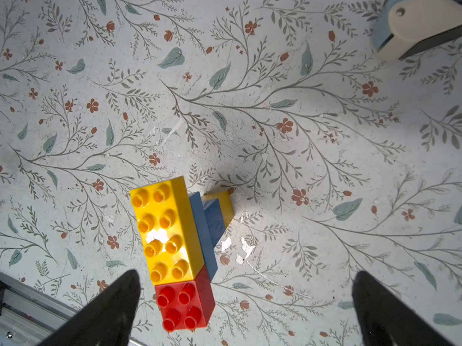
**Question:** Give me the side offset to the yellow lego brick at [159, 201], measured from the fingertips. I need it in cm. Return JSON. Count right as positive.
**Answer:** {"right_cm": -5.9}

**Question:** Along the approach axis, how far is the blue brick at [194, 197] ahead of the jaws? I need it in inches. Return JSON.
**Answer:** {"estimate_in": 3.0}

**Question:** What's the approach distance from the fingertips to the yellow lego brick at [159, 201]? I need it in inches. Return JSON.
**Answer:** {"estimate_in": 2.1}

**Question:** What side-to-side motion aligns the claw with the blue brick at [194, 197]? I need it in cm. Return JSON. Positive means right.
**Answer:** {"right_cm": -4.3}

